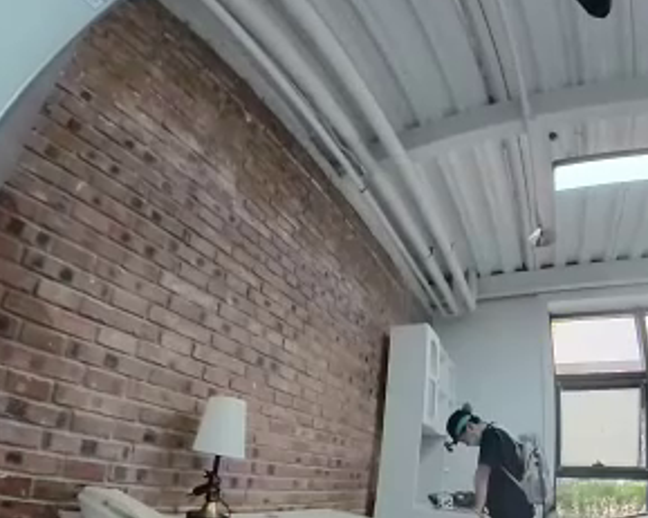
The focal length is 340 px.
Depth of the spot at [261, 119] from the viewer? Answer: 1.627 metres.
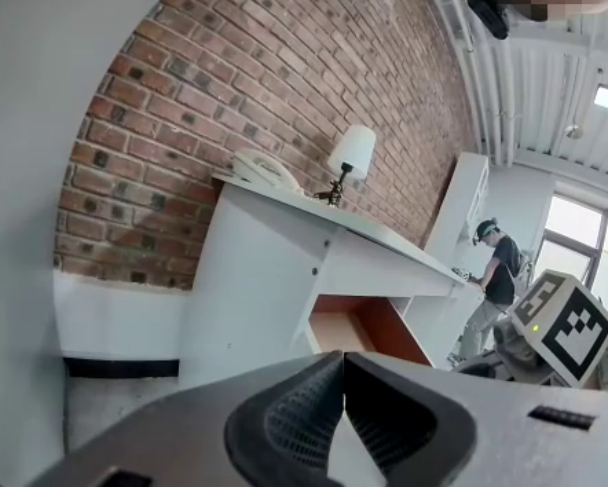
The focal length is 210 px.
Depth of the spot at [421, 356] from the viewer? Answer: 0.351 metres.
